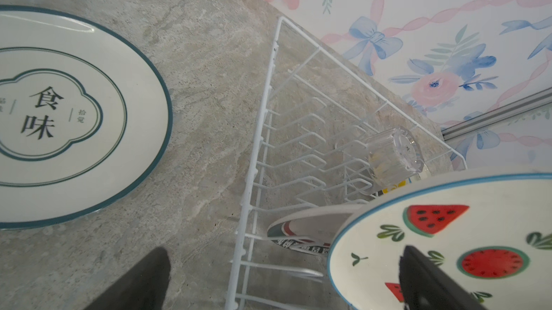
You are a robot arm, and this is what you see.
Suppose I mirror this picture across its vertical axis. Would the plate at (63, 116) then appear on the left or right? right
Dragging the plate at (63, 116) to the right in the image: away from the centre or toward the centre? toward the centre
